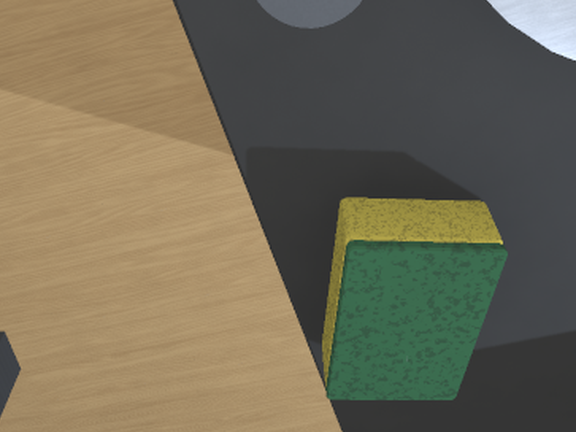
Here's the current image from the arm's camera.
* **nearer of the point at (254, 146) and the point at (391, 383):** the point at (254, 146)
* **the sponge located at (407, 297) depth (from camera):** 29.2 centimeters
* **more distant of the point at (195, 324) / the point at (533, 237):** the point at (195, 324)
